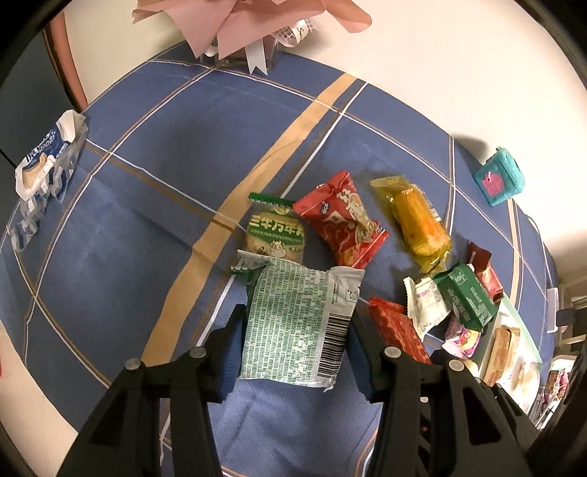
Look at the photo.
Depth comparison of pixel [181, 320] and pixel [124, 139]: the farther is pixel [124, 139].
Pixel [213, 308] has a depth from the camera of 17.6 centimetres.
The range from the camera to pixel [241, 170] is 21.8 centimetres.
